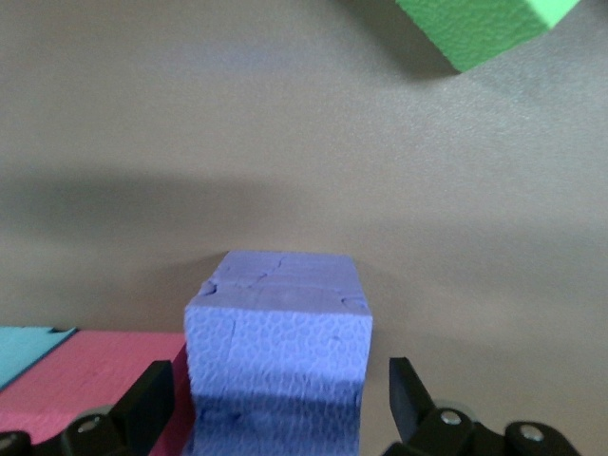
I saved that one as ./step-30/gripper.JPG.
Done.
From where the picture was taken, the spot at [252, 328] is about 11.4 centimetres away.
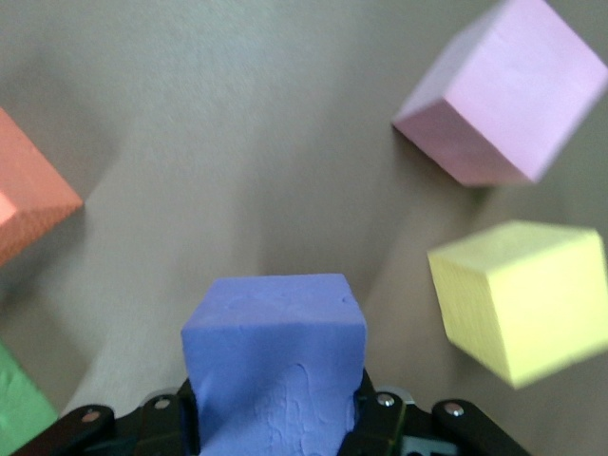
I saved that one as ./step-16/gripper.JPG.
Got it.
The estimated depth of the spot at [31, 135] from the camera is 18.9 centimetres.
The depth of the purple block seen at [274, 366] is 11.9 centimetres.
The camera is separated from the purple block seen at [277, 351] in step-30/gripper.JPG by 11.6 centimetres.
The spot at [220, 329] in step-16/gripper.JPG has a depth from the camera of 11.6 centimetres.
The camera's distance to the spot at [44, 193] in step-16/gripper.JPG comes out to 16.8 centimetres.
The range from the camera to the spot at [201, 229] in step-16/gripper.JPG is 20.7 centimetres.
